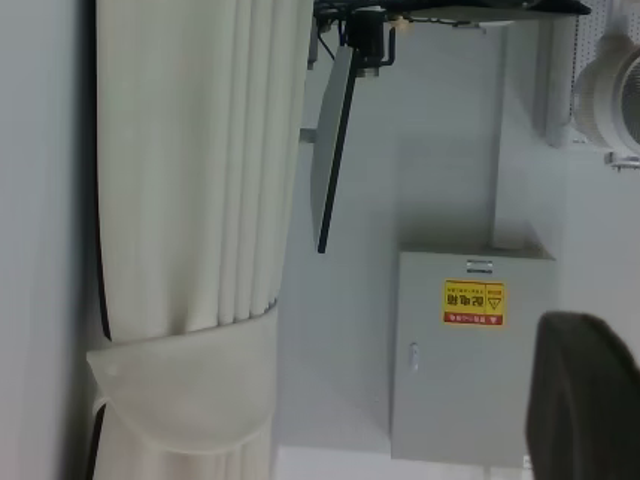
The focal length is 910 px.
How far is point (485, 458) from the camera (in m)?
3.296
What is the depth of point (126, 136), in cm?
71.5
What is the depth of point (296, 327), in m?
3.390
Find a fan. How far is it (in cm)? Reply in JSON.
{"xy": [636, 105], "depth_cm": 283.8}
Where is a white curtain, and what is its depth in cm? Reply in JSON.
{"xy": [199, 212], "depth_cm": 73.7}
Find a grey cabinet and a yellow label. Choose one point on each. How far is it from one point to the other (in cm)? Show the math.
Grey cabinet: at (470, 354), depth ≈ 328.0 cm
Yellow label: at (475, 301), depth ≈ 326.5 cm
Difference in the image plane ≈ 19.1 cm
Depth difference = 328.0 - 326.5 = 1.5 cm
Distance = sqrt(difference in the image plane^2 + depth difference^2) = sqrt(19.1^2 + 1.5^2) = 19.2 cm
